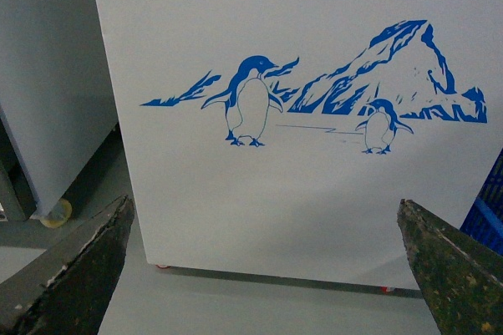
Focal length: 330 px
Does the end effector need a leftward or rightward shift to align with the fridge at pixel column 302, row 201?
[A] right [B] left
A
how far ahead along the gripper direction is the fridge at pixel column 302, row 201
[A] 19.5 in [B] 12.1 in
B
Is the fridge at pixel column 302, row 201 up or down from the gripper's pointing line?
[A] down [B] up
A
